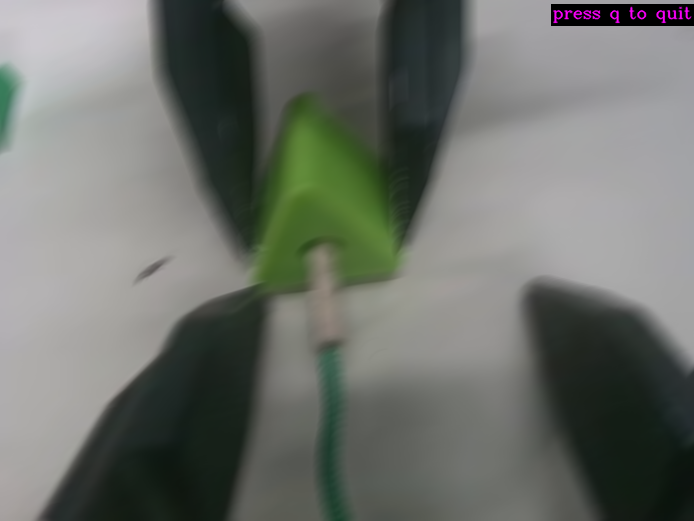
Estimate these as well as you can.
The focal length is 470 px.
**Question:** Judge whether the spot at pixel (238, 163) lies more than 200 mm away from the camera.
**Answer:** no

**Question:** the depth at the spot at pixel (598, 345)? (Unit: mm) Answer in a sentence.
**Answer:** Its depth is about 71 mm.

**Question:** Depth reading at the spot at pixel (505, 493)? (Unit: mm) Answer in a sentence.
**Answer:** The depth is 83 mm.

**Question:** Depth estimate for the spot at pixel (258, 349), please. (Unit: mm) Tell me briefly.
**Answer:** Approximately 97 mm.

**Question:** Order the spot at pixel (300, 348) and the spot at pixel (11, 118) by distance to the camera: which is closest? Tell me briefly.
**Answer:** The spot at pixel (300, 348), by the look of it.

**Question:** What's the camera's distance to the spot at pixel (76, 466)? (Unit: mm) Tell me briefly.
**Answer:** About 62 mm from the camera.

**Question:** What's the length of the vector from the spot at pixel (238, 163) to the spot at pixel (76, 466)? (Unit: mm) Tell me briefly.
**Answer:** Somewhere around 59 mm.

